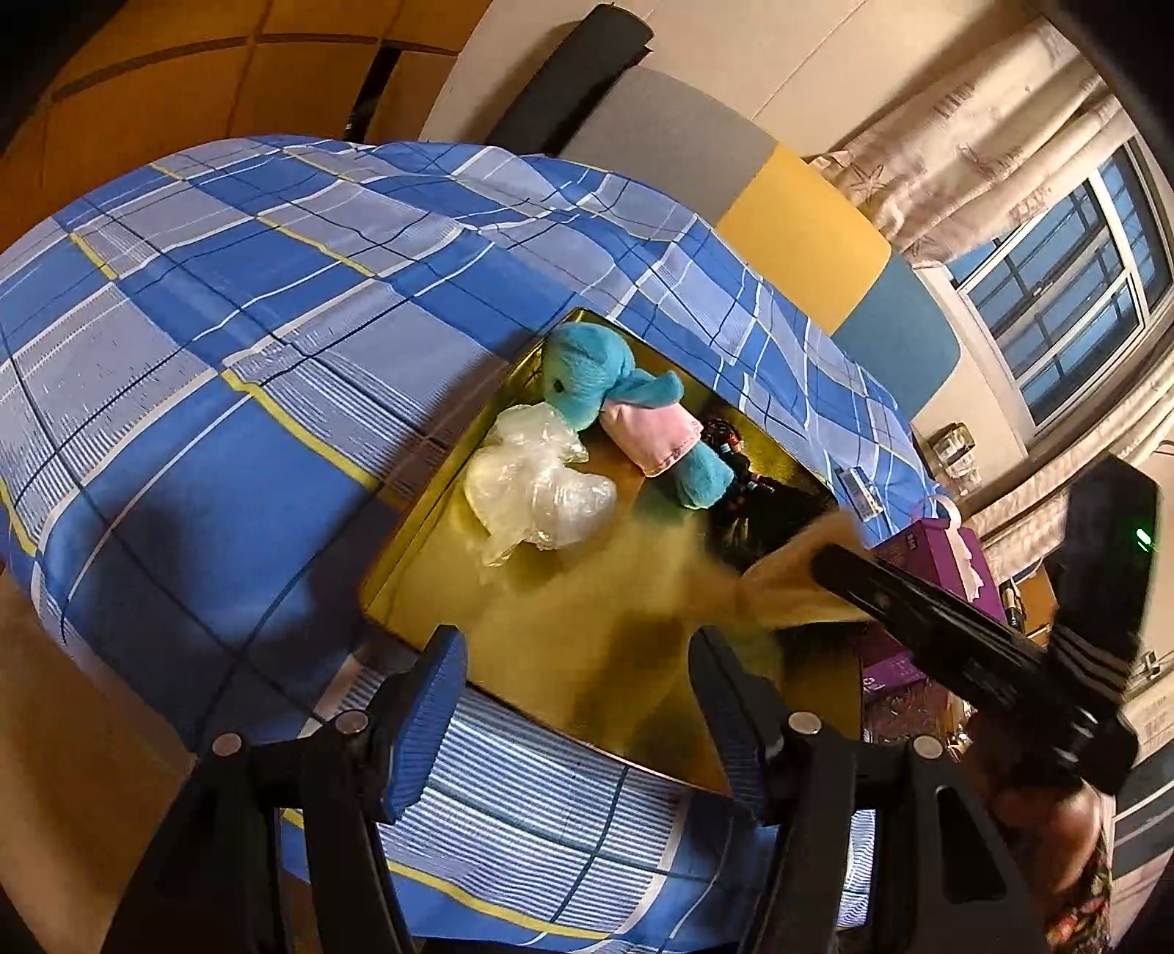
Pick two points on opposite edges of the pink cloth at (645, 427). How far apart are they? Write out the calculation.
Real span ≈ 4.0 cm
Endpoints: (622, 450), (667, 407)
Span in the image = √((667 - 622)² + (450 - 407)²) = 62 px
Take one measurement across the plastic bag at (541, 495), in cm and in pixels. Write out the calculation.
Real span ≈ 7.2 cm
Endpoints: (516, 405), (556, 548)
Span in the image = √((556 - 516)² + (548 - 405)²) = 148 px
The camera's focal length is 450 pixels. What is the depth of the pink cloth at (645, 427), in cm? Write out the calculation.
Distance from the camera = focal length × real span / span in the image = 450 × 4.0 / 62 = 29.0 cm
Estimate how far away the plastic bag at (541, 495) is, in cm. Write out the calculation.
Distance from the camera = focal length × real span / span in the image = 450 × 7.2 / 148 = 21.9 cm
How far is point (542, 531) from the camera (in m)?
0.205
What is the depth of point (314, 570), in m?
0.172
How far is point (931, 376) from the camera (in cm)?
90.1
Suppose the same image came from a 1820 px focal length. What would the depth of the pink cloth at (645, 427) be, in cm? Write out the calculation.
Distance from the camera = focal length × real span / span in the image = 1820 × 4.0 / 62 = 117.4 cm
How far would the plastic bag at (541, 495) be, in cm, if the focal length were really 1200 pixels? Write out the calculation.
Distance from the camera = focal length × real span / span in the image = 1200 × 7.2 / 148 = 58.4 cm
